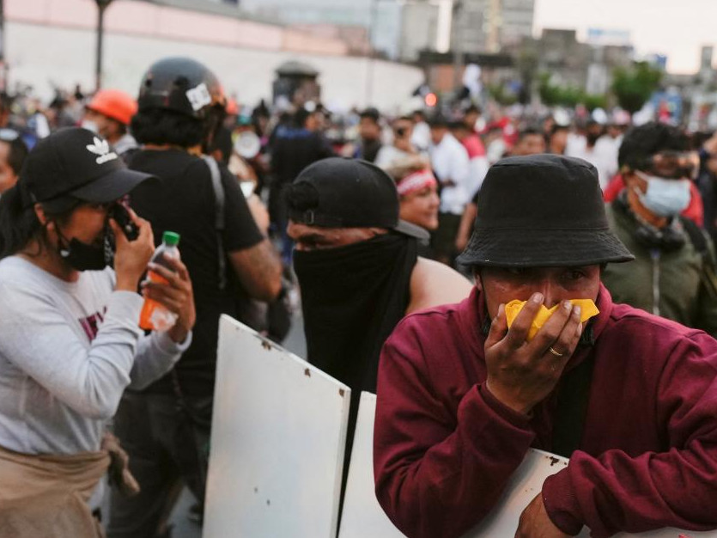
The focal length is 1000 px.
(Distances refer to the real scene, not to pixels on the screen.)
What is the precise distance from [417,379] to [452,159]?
351 inches

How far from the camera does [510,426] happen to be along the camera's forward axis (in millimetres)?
1696

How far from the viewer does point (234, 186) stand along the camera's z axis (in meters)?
3.80

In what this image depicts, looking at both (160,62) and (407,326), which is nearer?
(407,326)

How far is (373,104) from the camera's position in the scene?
6116 centimetres

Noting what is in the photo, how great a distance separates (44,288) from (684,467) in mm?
1870

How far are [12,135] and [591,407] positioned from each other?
154 inches

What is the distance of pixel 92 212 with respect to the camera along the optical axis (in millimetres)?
2909

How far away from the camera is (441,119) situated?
1140 centimetres

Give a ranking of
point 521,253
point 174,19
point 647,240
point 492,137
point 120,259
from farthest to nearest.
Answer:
point 174,19
point 492,137
point 647,240
point 120,259
point 521,253

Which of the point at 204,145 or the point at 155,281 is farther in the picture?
the point at 204,145

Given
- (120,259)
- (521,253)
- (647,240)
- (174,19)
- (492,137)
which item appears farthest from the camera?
(174,19)

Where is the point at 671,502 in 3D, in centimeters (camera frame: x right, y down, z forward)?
(52, 39, 166)

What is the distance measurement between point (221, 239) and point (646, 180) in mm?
1700

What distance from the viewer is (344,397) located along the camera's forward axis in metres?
2.30

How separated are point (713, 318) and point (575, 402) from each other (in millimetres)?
2158

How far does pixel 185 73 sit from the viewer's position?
393 cm

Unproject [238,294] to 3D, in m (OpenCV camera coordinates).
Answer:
(-0.48, 0.10, 3.97)

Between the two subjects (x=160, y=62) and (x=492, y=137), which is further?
(x=492, y=137)

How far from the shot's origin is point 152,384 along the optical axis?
380cm

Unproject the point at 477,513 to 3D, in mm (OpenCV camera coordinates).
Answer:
(220, 450, 1838)

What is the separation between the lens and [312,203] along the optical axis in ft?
10.00

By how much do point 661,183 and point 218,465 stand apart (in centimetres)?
209
